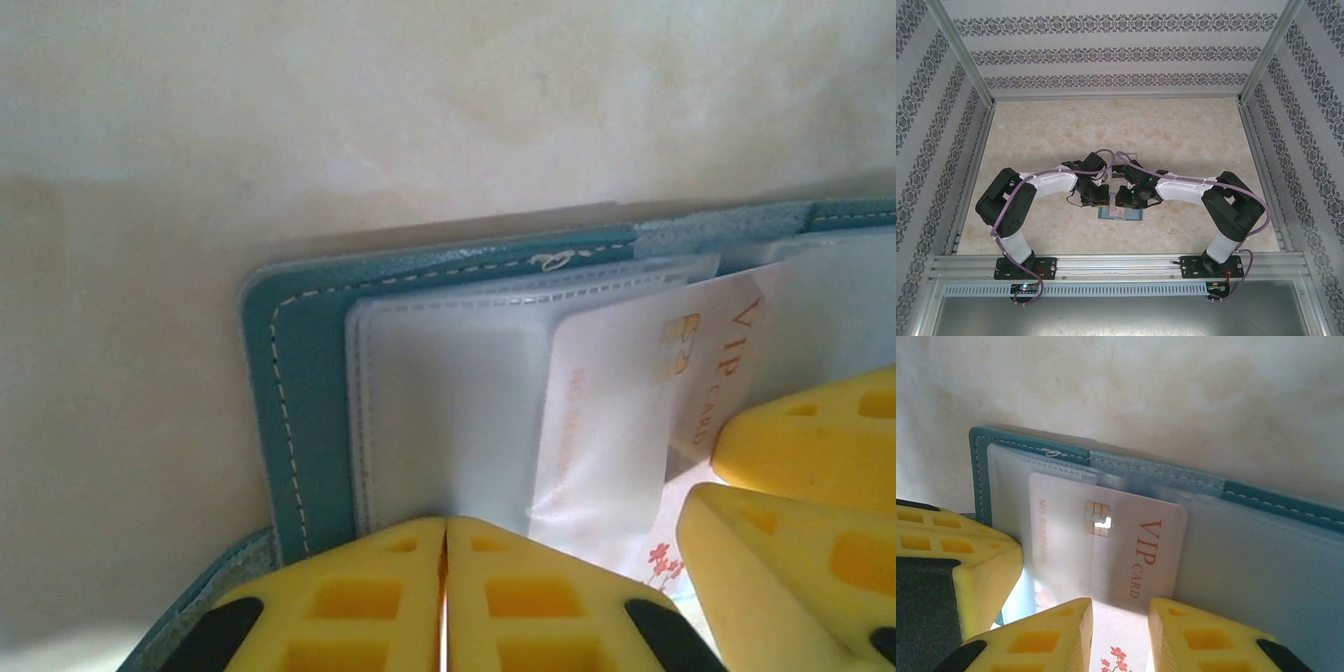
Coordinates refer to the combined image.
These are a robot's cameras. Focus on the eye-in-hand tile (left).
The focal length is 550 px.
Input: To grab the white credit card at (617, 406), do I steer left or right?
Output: right
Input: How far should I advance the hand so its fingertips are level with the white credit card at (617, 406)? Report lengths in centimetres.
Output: ~1.3 cm
